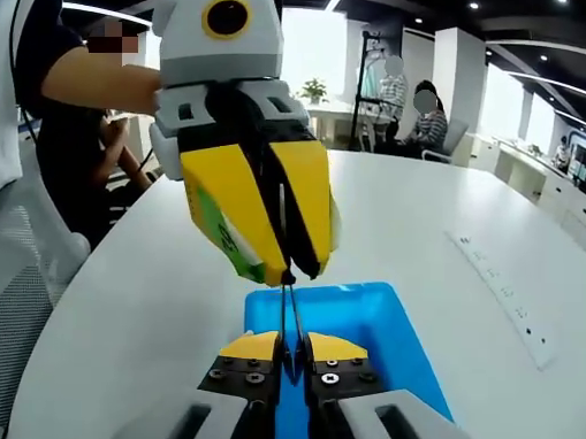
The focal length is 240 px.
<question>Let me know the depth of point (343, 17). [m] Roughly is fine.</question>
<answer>3.12 metres</answer>
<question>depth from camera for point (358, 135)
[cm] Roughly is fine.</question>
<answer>219 centimetres</answer>
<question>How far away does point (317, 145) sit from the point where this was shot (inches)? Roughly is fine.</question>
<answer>3 inches</answer>
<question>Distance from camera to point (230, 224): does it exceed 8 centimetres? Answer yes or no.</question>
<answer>no</answer>
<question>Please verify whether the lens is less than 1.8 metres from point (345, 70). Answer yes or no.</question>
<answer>no</answer>
